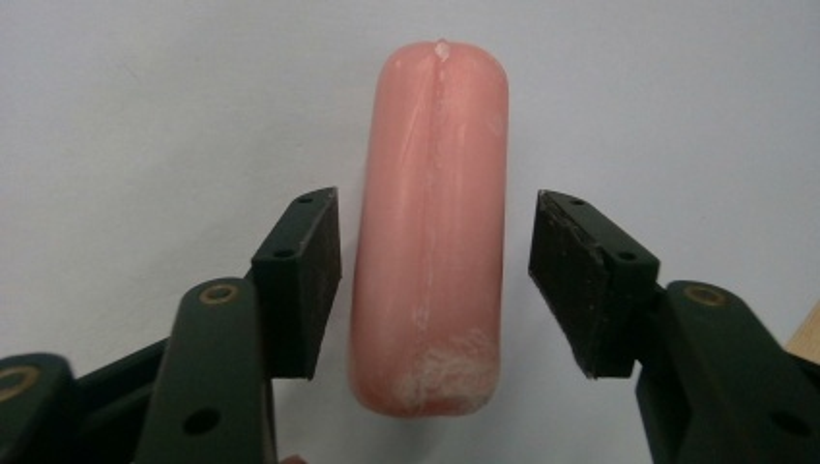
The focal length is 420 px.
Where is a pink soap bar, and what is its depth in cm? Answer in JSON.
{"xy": [432, 240], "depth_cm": 8.0}
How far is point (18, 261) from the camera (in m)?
0.119
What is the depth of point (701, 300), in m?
0.071
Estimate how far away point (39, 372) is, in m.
0.058
